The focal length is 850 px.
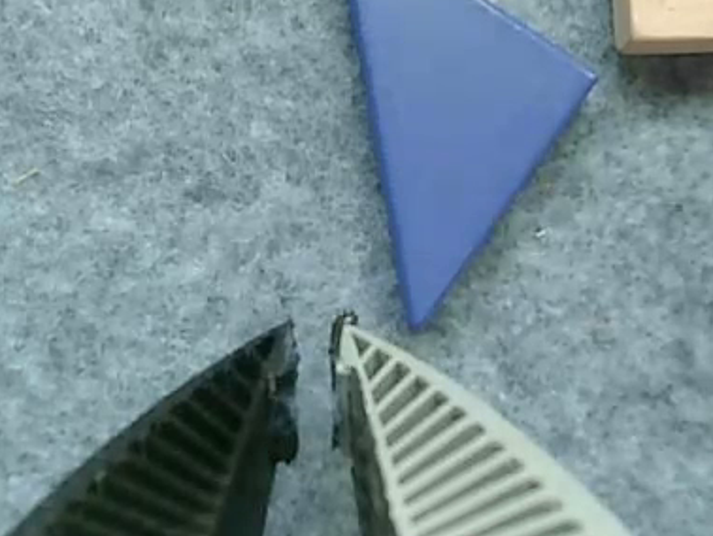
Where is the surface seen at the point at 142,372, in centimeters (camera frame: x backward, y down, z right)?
(-13.5, 1.6, -3.4)

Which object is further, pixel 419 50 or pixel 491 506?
pixel 419 50

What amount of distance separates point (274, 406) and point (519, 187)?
47 mm

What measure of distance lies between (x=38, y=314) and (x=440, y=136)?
0.069m

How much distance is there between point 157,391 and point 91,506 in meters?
0.045

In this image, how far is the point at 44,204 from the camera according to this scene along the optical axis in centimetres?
13.6

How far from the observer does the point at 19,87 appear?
0.136 meters

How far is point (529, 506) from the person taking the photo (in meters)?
0.088

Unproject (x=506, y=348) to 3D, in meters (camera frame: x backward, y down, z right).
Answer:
(-0.133, 0.012, 0.023)

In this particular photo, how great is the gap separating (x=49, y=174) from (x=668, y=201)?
0.098 meters

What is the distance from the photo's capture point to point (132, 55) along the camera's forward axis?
0.136 meters

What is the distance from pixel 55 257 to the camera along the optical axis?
0.135 m

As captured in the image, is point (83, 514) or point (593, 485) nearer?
point (83, 514)

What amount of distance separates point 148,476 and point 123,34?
0.243 feet

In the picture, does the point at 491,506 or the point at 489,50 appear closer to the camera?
the point at 491,506

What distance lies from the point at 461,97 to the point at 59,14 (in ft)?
0.218

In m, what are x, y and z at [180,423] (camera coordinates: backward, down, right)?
(-0.103, 0.019, -0.021)

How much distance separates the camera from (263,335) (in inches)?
5.02

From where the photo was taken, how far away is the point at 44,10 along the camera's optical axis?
13.6 centimetres

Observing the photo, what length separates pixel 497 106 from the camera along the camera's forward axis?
0.125 m

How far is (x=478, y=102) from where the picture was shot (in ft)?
0.410
